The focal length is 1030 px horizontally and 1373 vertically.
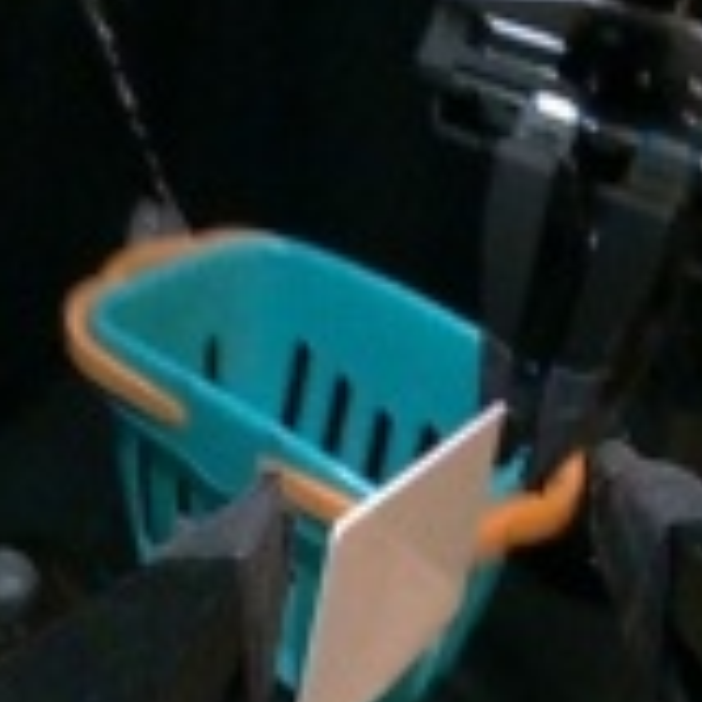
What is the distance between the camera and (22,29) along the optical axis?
2.198 feet

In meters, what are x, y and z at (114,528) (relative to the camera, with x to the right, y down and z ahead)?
(-0.134, 0.076, 0.592)

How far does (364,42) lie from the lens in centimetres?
86.3

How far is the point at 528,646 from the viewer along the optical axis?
22.94 inches

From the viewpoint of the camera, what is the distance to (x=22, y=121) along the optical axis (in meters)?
0.681

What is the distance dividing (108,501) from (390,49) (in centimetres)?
39.8

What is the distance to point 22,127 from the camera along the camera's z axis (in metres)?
0.681

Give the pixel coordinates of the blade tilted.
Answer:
(403, 580)

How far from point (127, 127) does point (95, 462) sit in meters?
0.267

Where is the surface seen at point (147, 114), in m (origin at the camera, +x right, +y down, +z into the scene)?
(-0.167, -0.146, 0.855)

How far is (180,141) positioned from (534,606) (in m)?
0.468

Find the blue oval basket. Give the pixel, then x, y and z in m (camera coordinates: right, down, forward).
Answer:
[272,383], at (-0.050, 0.016, 0.665)

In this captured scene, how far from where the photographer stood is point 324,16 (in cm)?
86.6

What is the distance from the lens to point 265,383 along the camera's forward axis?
2.183 ft

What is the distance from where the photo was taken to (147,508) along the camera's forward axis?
54.1cm
